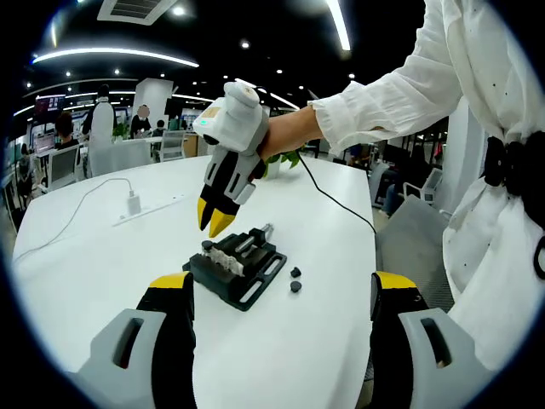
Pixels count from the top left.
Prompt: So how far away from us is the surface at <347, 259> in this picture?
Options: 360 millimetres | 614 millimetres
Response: 360 millimetres

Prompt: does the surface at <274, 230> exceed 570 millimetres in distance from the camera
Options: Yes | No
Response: No

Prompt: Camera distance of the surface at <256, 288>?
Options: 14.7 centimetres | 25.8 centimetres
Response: 25.8 centimetres

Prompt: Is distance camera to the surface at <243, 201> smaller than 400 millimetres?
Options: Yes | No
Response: Yes

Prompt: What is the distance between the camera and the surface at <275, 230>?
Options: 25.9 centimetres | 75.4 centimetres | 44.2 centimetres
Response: 44.2 centimetres

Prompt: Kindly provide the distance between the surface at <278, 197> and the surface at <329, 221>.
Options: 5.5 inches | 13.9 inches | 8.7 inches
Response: 8.7 inches

